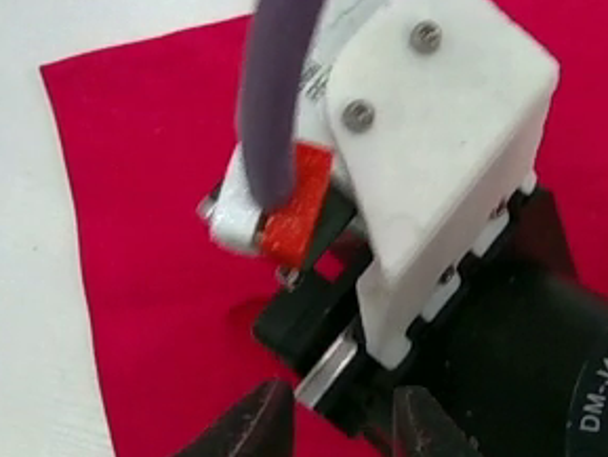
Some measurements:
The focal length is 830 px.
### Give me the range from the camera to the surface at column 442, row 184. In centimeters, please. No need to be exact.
It's 15 centimeters away.

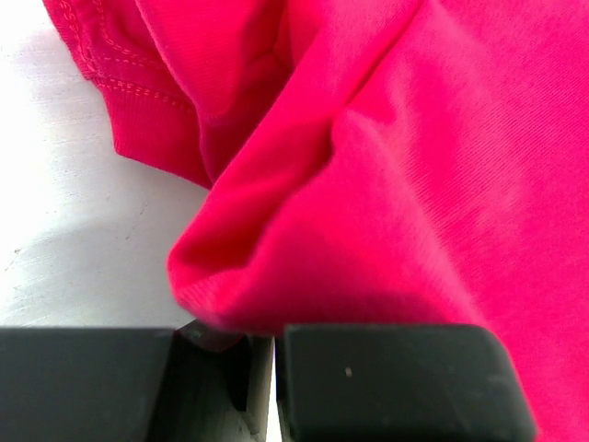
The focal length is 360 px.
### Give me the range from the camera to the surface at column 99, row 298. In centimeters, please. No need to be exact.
It's 12 centimeters away.

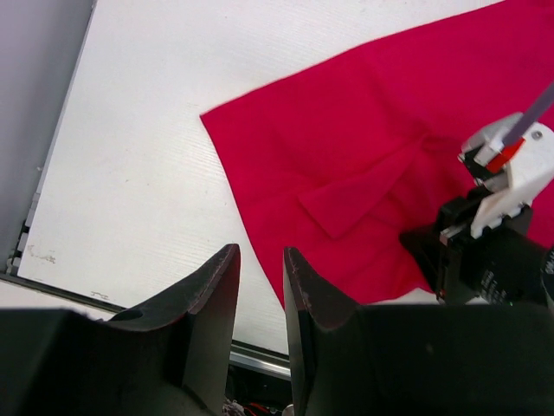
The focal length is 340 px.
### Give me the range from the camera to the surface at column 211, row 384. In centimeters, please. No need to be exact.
It's 9 centimeters away.

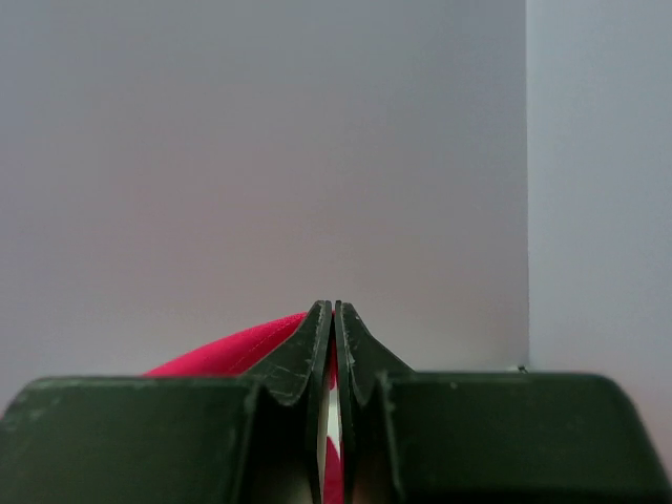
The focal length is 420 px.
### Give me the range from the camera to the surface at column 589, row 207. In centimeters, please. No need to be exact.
It's 54 centimeters away.

